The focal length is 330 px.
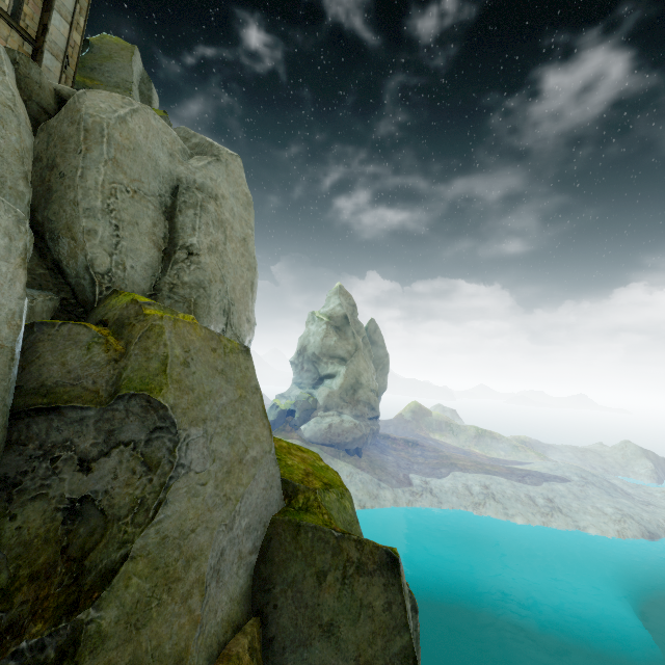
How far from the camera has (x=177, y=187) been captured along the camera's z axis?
38.3ft

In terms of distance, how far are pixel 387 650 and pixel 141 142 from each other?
15.0 metres

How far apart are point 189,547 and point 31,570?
2.35 meters

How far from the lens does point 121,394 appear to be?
21.4ft

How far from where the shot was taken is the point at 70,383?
6539mm

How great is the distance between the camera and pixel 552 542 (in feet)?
119

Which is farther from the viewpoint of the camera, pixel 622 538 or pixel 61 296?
pixel 622 538

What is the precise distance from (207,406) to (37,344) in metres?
3.47

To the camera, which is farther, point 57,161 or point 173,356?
point 57,161

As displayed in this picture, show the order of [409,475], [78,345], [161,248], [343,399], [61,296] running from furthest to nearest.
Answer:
[343,399], [409,475], [161,248], [61,296], [78,345]

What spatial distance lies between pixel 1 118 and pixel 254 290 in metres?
9.54

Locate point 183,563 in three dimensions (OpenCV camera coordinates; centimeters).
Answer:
(-273, 423, 608)

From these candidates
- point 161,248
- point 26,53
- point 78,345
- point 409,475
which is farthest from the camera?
point 409,475

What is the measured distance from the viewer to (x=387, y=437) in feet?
198

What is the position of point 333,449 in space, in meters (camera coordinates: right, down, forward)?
(0.07, 16.51, 46.97)

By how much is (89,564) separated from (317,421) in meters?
44.4

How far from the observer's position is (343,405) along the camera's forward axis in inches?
2062

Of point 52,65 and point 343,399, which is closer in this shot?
point 52,65

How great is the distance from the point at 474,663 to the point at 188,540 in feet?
115

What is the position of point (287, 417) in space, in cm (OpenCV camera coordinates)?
(-703, 1317, 5172)

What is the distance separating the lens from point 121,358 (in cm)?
708

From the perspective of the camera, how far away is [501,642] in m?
28.0

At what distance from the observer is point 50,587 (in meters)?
5.25
